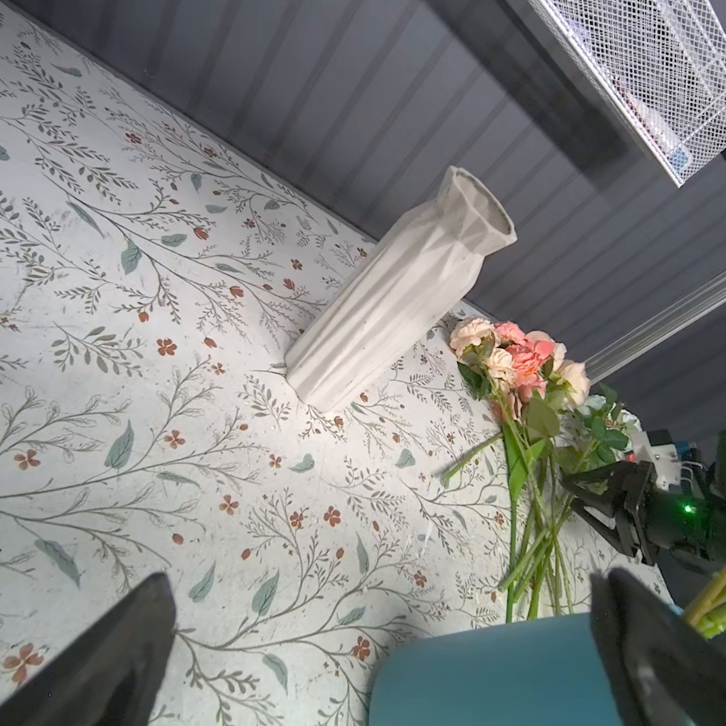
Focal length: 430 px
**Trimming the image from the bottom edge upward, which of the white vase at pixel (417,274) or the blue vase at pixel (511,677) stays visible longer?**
the white vase

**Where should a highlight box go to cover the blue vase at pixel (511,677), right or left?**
right

